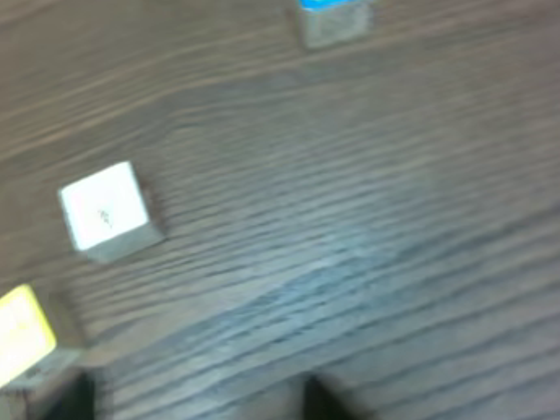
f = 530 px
Along the camera's viewing axis, point (10, 257) is 0.234 metres out.
The camera's distance to point (276, 75) comes out to 0.253 metres.
Seen from the camera, point (163, 195) lies at a depth of 0.238 metres.
As the crow flies, point (163, 195) to point (276, 75) is 0.079 metres.
In camera coordinates, point (531, 278) has a depth of 0.219 metres.
